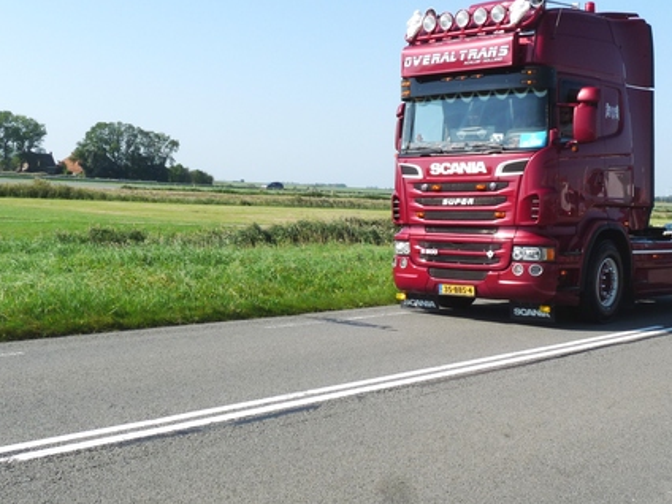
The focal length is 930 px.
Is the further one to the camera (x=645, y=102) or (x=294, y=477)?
(x=645, y=102)

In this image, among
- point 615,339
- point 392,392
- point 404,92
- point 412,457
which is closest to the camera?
point 412,457

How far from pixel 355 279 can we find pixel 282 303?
3.01 metres

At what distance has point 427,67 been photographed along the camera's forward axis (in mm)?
12016

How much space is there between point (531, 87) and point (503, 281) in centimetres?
237

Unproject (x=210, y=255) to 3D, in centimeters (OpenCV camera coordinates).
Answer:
(-249, 7, 1855)

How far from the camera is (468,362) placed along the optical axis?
28.4ft

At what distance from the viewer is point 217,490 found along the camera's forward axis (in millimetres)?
4738

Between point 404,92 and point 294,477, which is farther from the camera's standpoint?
point 404,92

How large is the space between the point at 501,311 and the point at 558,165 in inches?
118

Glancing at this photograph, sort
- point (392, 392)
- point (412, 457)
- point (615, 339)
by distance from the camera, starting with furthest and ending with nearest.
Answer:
point (615, 339) → point (392, 392) → point (412, 457)

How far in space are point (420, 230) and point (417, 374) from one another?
4375mm

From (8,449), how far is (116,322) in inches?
213

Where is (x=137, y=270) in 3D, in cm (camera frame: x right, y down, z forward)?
(-327, 29, 1546)

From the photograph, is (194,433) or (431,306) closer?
(194,433)

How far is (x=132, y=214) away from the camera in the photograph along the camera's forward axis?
55.2 m

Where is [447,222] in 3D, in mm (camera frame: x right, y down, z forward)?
(1420, -373, 11699)

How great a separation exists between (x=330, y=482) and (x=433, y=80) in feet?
26.3

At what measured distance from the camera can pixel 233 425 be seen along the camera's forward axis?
604 cm

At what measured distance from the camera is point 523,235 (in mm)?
11010

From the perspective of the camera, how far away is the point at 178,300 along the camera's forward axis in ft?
40.0

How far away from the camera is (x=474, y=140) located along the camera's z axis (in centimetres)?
1140

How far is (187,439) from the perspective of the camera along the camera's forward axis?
5.67 metres
